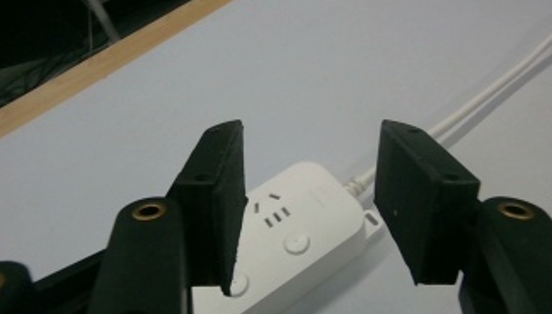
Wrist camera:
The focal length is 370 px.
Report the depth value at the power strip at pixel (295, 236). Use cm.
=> 21.9 cm.
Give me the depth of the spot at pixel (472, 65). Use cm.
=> 33.3 cm.
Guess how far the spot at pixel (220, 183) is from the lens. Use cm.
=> 8.4 cm.
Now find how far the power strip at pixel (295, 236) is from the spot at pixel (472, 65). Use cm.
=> 24.1 cm.
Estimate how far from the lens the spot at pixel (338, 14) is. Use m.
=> 0.439 m.
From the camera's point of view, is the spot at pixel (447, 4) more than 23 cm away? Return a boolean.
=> True
